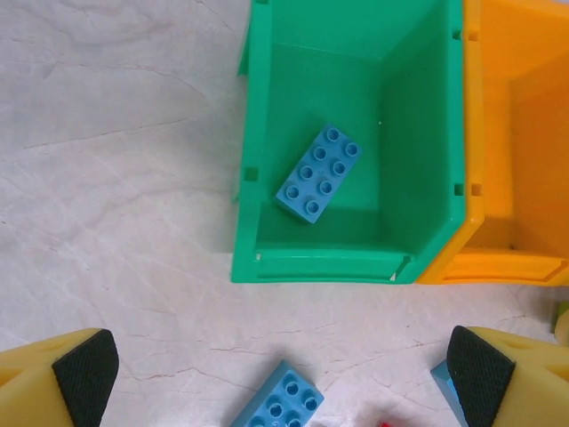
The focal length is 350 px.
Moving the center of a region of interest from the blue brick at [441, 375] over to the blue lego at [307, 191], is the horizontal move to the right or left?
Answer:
left
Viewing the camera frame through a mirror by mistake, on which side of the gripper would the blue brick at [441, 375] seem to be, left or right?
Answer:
left
